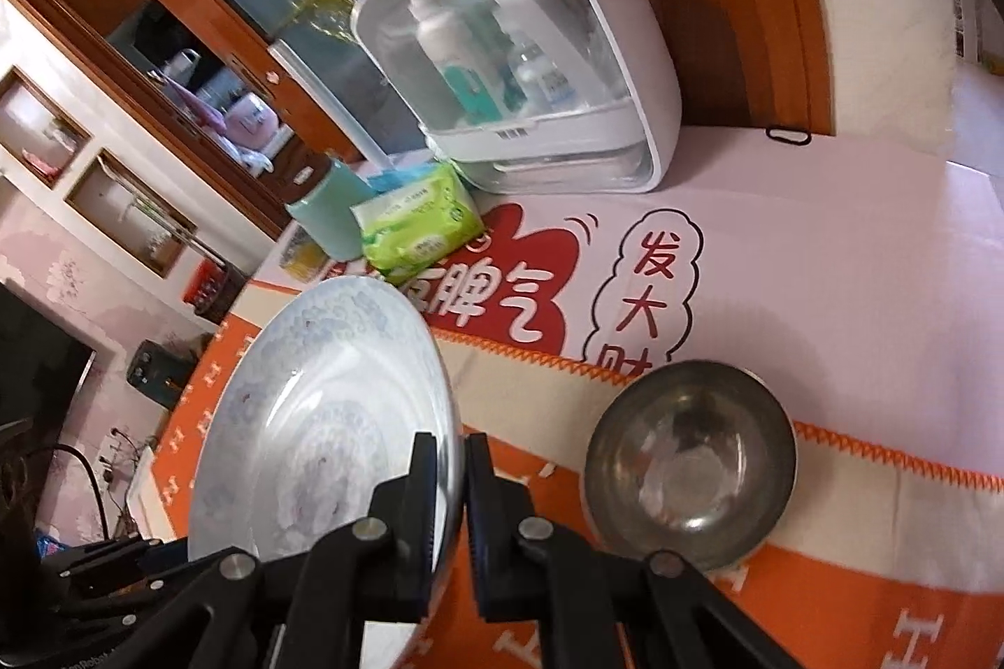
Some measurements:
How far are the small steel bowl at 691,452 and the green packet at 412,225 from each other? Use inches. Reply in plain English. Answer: Straight-line distance, the small steel bowl at 691,452 to the green packet at 412,225: 14.6 in.
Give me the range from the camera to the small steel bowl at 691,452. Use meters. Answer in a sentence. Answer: The depth of the small steel bowl at 691,452 is 0.212 m.
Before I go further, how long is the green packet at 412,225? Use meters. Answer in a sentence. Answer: The maximum extent of the green packet at 412,225 is roughly 0.138 m.
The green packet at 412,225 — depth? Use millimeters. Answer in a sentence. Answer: The depth of the green packet at 412,225 is 472 mm.
